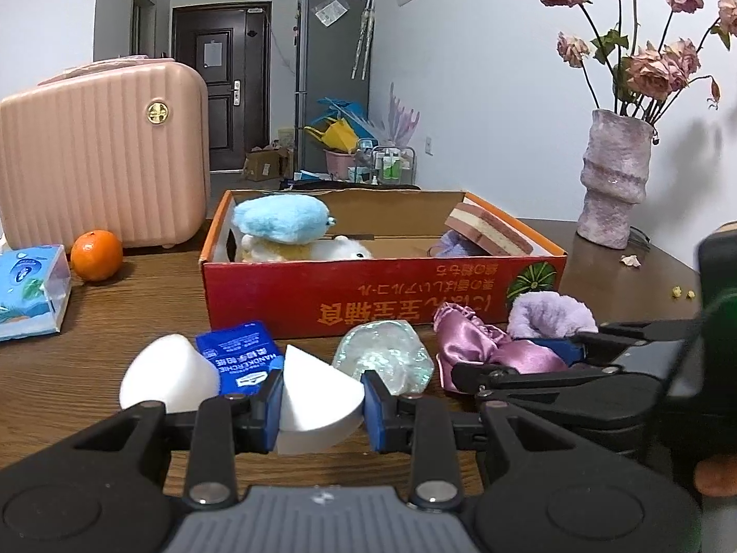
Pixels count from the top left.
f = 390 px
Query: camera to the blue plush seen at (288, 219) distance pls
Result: 31.3 cm
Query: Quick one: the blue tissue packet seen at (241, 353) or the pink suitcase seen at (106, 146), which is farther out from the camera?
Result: The pink suitcase
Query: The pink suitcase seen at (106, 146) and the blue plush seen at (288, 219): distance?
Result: 26.3 cm
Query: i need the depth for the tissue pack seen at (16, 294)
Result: 26.7 cm
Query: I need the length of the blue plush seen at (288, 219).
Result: 9.0 cm
